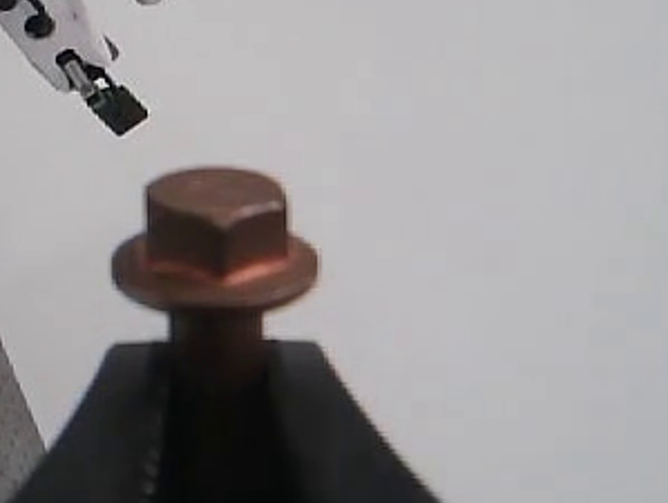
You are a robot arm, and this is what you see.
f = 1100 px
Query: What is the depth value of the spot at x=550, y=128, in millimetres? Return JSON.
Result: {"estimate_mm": 1019}
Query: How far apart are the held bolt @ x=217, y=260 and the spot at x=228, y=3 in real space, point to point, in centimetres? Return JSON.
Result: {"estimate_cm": 112.9}
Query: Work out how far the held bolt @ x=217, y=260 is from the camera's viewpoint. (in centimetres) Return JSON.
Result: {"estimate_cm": 10.1}
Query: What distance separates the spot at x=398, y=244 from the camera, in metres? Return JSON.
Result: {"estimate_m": 1.022}
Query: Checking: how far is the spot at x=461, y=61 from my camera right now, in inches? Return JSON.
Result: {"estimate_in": 42.2}
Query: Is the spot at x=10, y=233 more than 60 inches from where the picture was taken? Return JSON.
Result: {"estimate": false}
